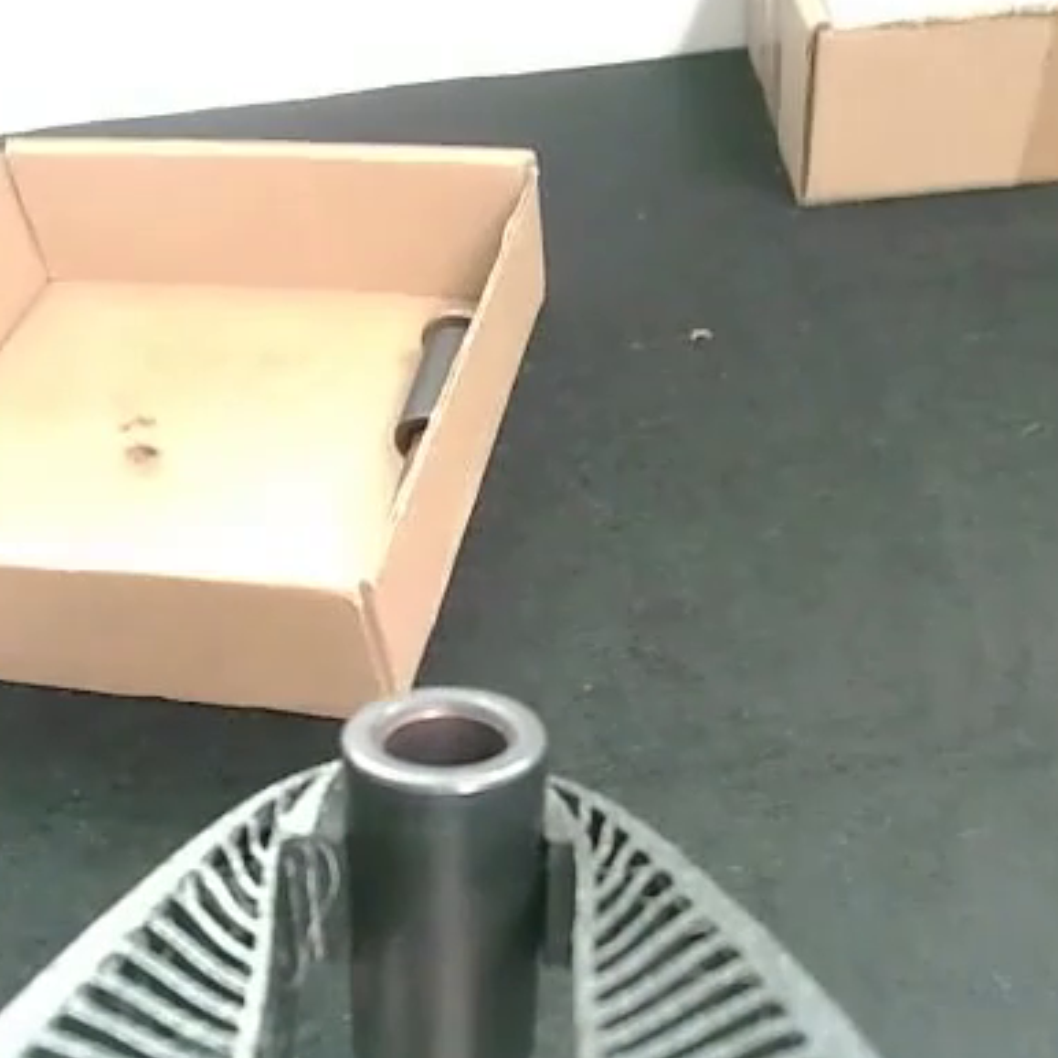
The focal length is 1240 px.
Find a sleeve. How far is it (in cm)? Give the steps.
Pixel: (437, 952)
Edge pixels: (350, 896), (550, 892)
Apparent span = √((550 − 350)² + (896 − 892)²) = 200 px
Physical span ≈ 1.9 cm
Distance from the camera = focal length × physical span / apparent span = 1240 × 1.9 / 200 = 11.8 cm
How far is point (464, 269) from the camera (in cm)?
34.9
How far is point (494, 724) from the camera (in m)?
0.123
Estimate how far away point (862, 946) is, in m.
0.215
